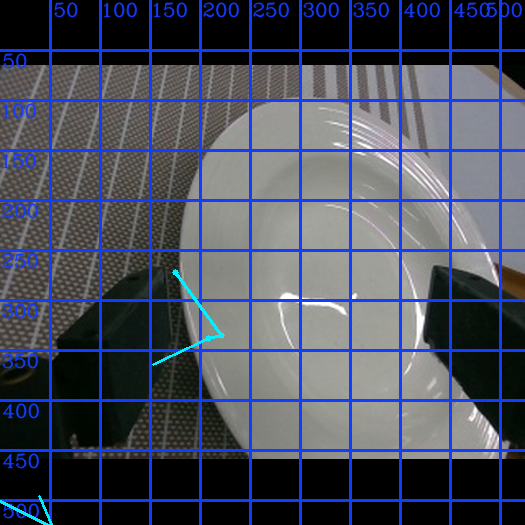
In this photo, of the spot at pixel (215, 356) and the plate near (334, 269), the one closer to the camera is the spot at pixel (215, 356).
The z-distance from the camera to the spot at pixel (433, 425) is 18.2 cm.
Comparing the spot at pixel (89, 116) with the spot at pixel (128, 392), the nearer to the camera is the spot at pixel (128, 392).
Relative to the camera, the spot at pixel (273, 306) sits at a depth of 17.0 cm.
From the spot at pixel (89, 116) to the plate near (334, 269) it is 14.5 cm.
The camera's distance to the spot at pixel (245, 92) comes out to 22.3 cm.
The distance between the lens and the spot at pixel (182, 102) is 19.6 cm.
